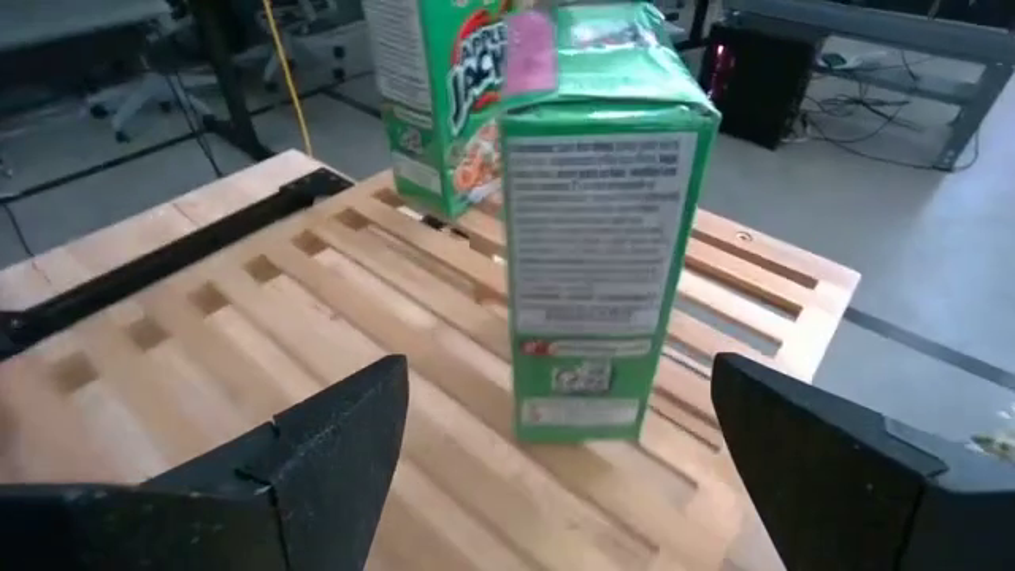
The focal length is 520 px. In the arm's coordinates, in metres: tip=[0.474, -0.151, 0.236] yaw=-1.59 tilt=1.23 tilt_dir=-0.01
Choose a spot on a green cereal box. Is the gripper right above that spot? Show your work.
Green cereal box: pixel (611, 116)
Where the gripper would land: (559, 533)
Gap right in the picture ≈ 0.009 m
Gap up in the picture ≈ 0.025 m
Picture right, in the arm's axes = (cos(yaw), sin(yaw)) = (cos(-1.59), sin(-1.59)) = (-0.019, -1.000)
Picture up, in the arm's axes = (-sin(yaw), cos(yaw)) = (1.000, -0.019)
Move = gap right × picture right + gap up × picture up = 0.009 × (-0.019, -1.000) + 0.025 × (1.000, -0.019) = (0.025, -0.009) m
Target = tip + move = (0.474, -0.151) + (0.025, -0.009) = (0.499, -0.160) m
Length of the move = √(0.025² + (-0.009)²) = 0.027 m
Lined up (within 0.02 m)? 0.027 ≥ 0.02, so no
